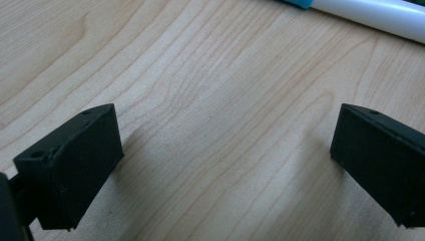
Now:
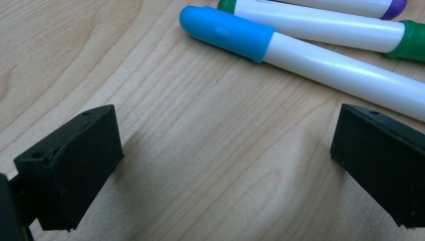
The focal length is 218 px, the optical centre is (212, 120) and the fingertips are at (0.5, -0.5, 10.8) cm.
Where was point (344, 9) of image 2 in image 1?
out of view
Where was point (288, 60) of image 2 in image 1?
[335, 3]
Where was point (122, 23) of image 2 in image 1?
out of view
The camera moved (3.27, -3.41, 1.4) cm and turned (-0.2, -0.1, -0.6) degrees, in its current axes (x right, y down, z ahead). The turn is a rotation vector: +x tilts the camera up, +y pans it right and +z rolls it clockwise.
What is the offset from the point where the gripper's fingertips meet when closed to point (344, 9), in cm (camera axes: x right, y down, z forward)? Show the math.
Match in image 1: out of view, so can't triangulate
Depth ≈ 11.8 cm
Right of the camera = (x − centre x) × depth / focal length = (344 − 212) × 11.8 / 218 = 7.1 cm
Down from the camera = (y − centre y) × depth / focal length = (9 − 120) × 11.8 / 218 = -6.0 cm
Offset = (right, down, depth) − fingertips = (7.1, -6.0, 11.8) − (0.5, -0.5, 10.8) = (6.6, -5.5, 1.0) cm
Would closing now pinch that exact spot? no
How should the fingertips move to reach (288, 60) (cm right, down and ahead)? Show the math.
Match in image 1: (335, 3)
Lens distortion: small
Without the rotation = (335, 3) rotated by (0.2, 0.1, 0.6) degrees = (337, 3)
Shift in y = 3 − 60 = -57 px
Pixels from centre = 3 − 120 = -117 px
Depth = (focal length × move down − pixels from centre × move ahead) / shift = (218 × (-3.41) − (-117) × 1.4) / (-57) = (-743.38 − (-163.8)) / (-57) = -579.58 / (-57) = 10.2 cm
Right of the camera = (x − centre x) × depth / focal length = (288 − 212) × 10.2 / 218 = 3.6 cm
Down from the camera = (y − centre y) × depth / focal length = (60 − 120) × 10.2 / 218 = -2.8 cm
Offset = (right, down, depth) − fingertips = (3.6, -2.8, 10.2) − (0.5, -0.5, 10.8) = (3.1, -2.3, -0.6) cm
Would closing now pinch that exact spot? no
